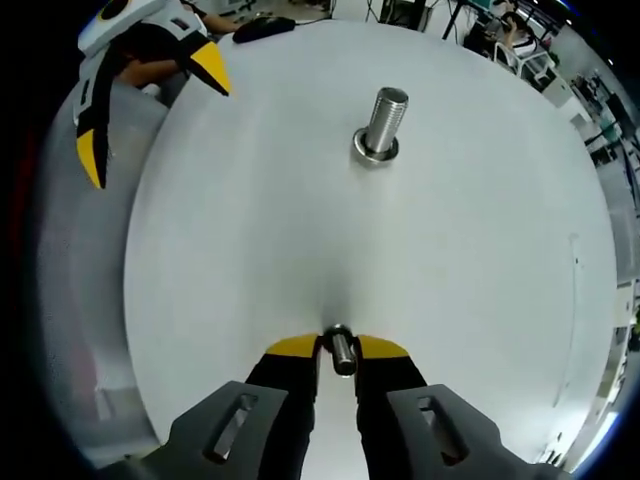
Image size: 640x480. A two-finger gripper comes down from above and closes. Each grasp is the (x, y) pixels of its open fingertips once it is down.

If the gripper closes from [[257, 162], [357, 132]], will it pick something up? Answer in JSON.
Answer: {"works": false, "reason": "misses"}

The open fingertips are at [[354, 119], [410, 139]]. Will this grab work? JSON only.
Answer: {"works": true}

